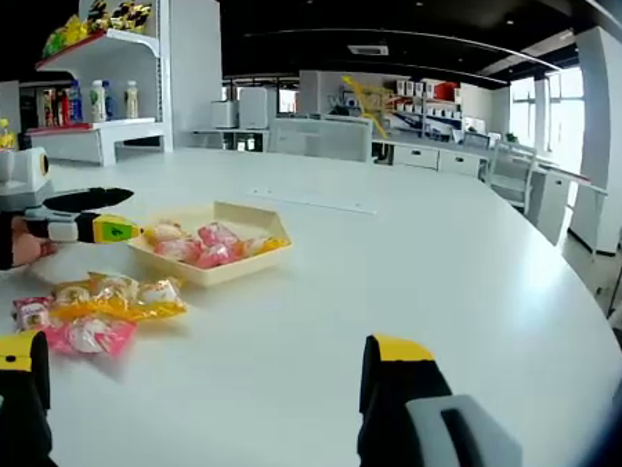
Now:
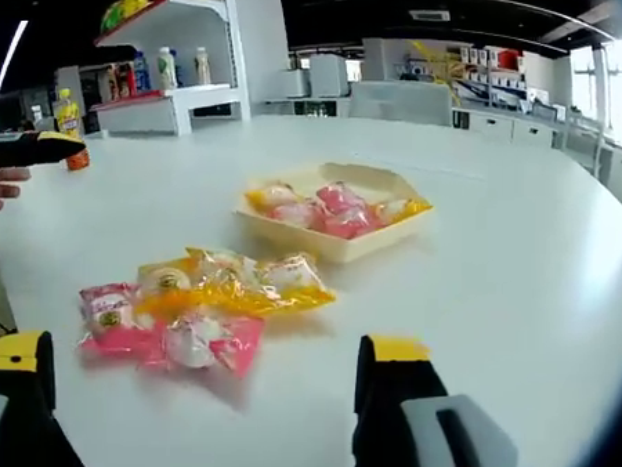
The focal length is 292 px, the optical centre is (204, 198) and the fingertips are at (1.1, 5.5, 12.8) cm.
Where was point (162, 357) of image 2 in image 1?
[66, 345]
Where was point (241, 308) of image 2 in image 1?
[121, 315]
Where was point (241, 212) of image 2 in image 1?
[131, 245]
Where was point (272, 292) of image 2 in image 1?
[144, 305]
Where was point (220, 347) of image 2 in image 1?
[101, 337]
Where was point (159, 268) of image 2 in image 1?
[69, 286]
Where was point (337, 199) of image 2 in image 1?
[210, 237]
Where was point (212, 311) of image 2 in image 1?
[102, 316]
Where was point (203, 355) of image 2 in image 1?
[91, 343]
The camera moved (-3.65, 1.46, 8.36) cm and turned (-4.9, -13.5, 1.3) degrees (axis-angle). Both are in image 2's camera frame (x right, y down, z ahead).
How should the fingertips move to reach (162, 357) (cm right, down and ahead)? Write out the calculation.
Match in image 1: (66, 345)
Lens distortion: too large to triangulate
Depth by eye ≈ 14.1 cm
Right of the camera ≈ -2.3 cm
Down from the camera ≈ 8.6 cm
From the fingertips = (right, down, depth) - fingertips = (-2.3, 8.6, 14.1) - (1.1, 5.5, 12.8) = (-3.4, 3.1, 1.3) cm
Between the fingers? no
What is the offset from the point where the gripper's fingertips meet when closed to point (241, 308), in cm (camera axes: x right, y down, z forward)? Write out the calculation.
Match in image 1: (121, 315)
Lens distortion: too large to triangulate
Depth by eye ≈ 17.4 cm
Right of the camera ≈ 2.3 cm
Down from the camera ≈ 6.9 cm
From the fingertips = (right, down, depth) - fingertips = (2.3, 6.9, 17.4) - (1.1, 5.5, 12.8) = (1.2, 1.4, 4.6) cm
Between the fingers? no
